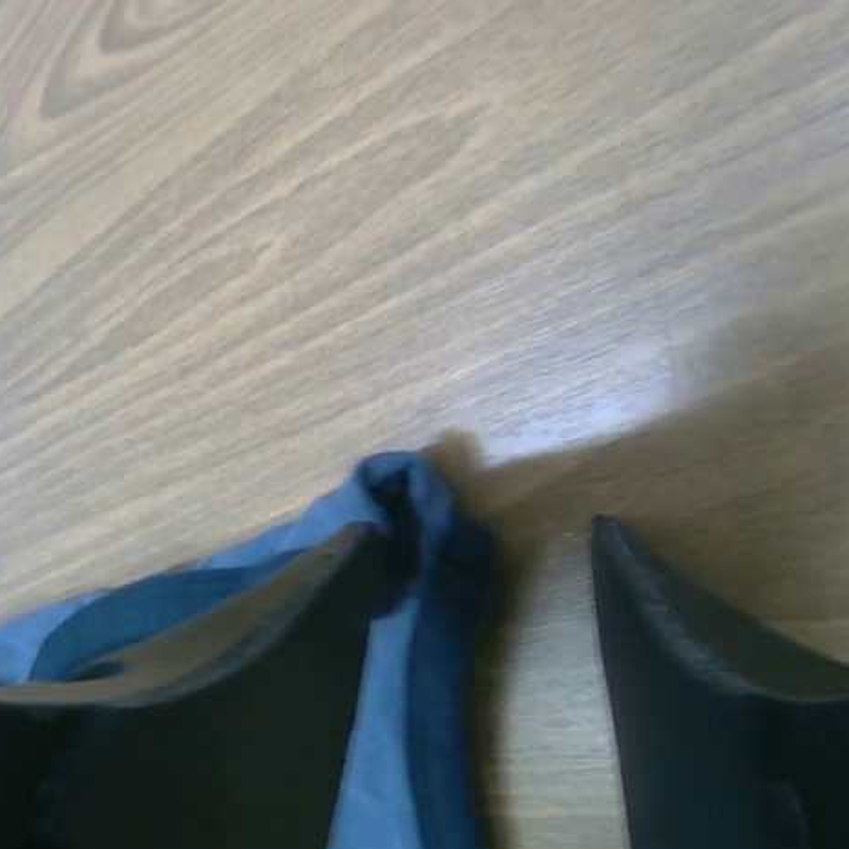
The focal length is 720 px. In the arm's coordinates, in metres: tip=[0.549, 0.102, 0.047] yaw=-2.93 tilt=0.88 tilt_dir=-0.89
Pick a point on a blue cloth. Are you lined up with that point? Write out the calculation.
Blue cloth: pixel (404, 817)
Spot straight below the gripper: (513, 523)
Offset right in the picture ≈ -0.030 m
Offset up in the picture ≈ -0.078 m
Picture right, in the arm's axes = (cos(yaw), sin(yaw)) = (cos(-2.93), sin(-2.93)) = (-0.978, -0.210)
Picture up, in the arm's axes = (-sin(yaw), cos(yaw)) = (0.210, -0.978)
Move = offset right * picture right + offset up * picture up = -0.030 * (-0.978, -0.210) + (-0.078) * (0.210, -0.978) = (0.013, 0.083) m
New position = tip + move = (0.549, 0.102) + (0.013, 0.083) = (0.562, 0.185) m
Length of the move = sqrt(0.013^2 + 0.083^2) = 0.084 m
Lined up (within 0.02 m)? 0.084 >= 0.02, so no
